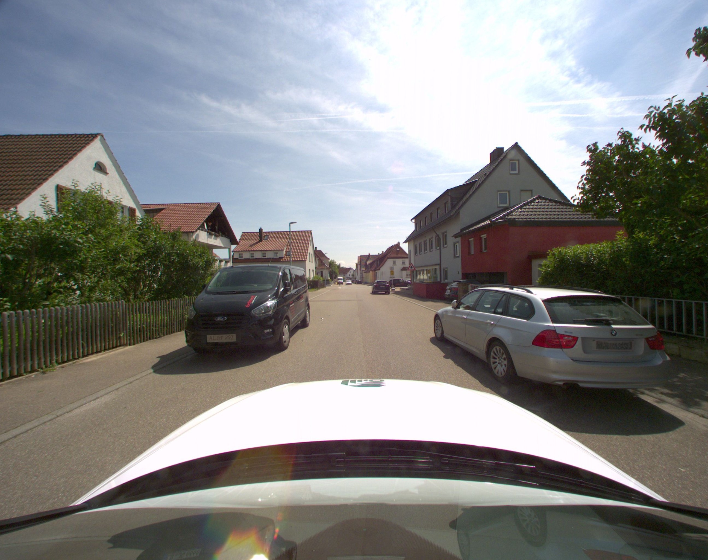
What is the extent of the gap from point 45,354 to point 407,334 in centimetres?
731

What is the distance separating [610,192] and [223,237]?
33323 millimetres

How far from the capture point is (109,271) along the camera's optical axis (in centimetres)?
691

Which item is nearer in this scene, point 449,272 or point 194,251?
point 194,251

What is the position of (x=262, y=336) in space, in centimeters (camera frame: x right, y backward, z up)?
(-177, -522, -109)

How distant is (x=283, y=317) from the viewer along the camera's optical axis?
627 centimetres

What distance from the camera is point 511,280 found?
14.7 metres

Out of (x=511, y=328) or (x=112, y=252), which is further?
(x=112, y=252)

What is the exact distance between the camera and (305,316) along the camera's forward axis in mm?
8640

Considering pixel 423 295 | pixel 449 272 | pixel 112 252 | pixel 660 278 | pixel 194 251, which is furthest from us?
pixel 449 272

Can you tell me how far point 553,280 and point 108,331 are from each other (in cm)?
1153

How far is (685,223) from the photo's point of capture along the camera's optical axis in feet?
18.2

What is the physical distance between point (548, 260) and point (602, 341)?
18.2ft

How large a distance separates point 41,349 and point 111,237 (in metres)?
4.08

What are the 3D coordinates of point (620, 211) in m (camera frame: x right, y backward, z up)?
(6.41, -6.22, 1.63)

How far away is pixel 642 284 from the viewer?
5470mm

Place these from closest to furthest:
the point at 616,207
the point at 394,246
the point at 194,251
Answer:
the point at 616,207
the point at 194,251
the point at 394,246

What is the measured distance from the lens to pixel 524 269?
14704 millimetres

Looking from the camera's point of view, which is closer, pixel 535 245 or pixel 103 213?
pixel 103 213

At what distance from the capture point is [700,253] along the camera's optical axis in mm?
4388

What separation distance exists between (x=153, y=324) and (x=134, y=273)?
6.83 feet

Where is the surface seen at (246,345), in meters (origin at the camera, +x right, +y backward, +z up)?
(-2.02, -5.05, -1.21)

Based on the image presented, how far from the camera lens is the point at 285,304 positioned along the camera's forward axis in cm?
622
